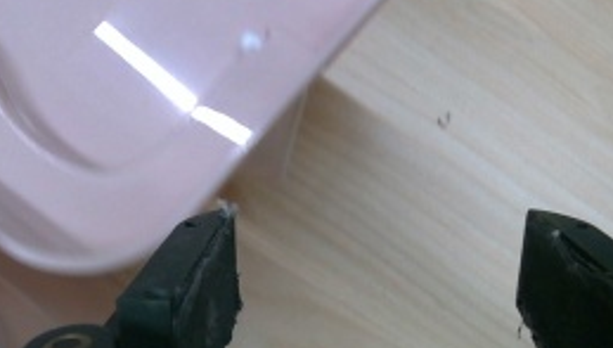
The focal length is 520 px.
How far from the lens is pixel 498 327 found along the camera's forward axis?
217 mm

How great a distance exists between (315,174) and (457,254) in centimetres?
7.3

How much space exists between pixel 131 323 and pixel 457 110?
203 mm

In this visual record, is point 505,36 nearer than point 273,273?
No

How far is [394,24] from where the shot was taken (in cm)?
25.2

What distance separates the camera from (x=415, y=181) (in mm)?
234

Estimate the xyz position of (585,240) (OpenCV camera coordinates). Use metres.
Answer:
(0.046, 0.011, 0.081)

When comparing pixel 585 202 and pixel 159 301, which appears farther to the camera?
pixel 585 202

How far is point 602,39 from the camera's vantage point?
24.8cm

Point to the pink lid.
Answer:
(69, 69)

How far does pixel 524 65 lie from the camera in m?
0.246

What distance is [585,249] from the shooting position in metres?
0.078

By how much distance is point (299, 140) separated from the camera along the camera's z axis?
23.9 centimetres

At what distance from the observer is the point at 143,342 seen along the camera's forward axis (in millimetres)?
67

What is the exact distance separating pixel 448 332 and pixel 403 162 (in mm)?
79

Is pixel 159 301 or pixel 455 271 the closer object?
pixel 159 301

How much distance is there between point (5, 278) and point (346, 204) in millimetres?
150

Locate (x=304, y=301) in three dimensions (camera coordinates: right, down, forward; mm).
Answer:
(-1, 56, 222)
